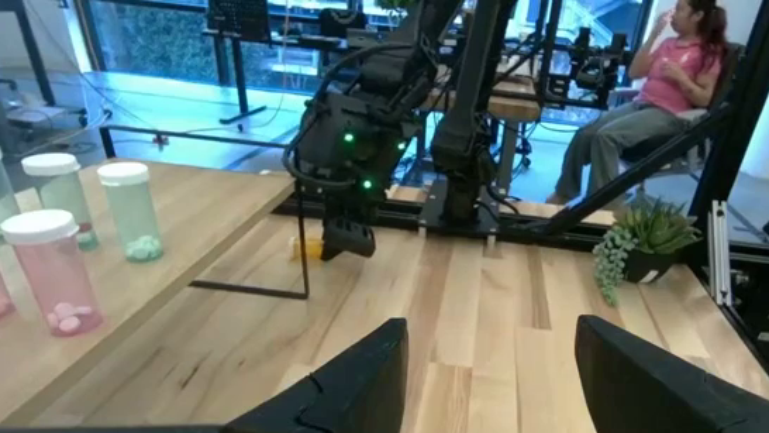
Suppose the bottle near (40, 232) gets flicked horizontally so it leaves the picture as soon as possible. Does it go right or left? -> left
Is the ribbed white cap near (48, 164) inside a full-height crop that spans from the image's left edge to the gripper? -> yes
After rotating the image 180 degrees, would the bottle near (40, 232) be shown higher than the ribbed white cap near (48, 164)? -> yes
